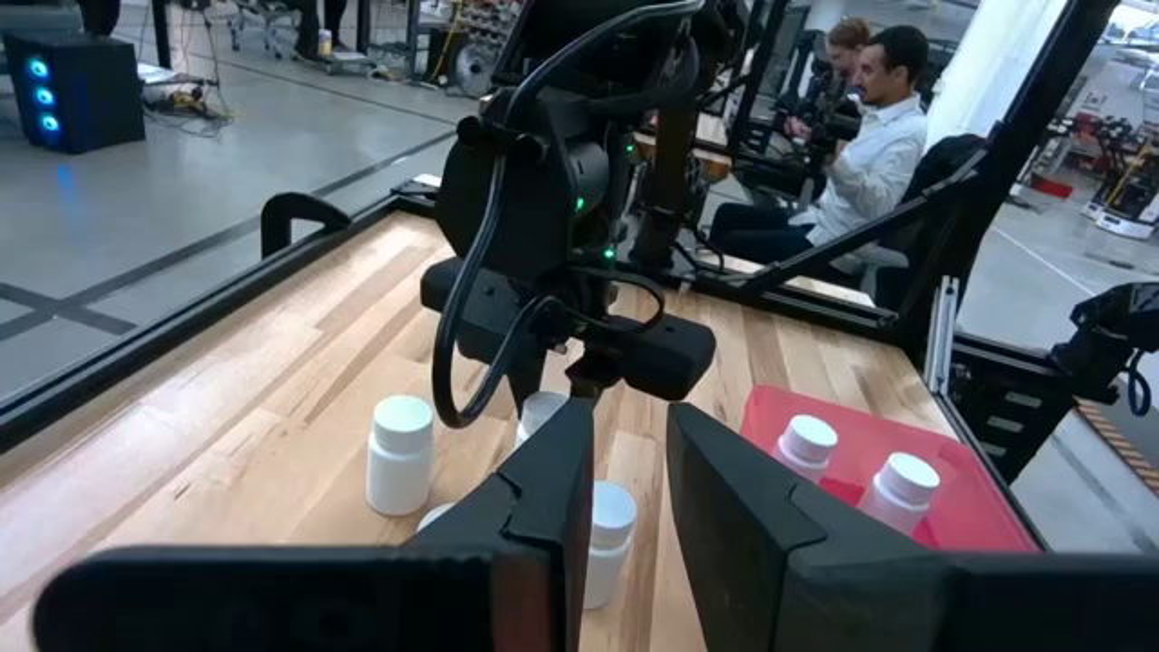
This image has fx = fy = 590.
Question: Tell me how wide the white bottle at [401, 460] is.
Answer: Maybe 0.038 m.

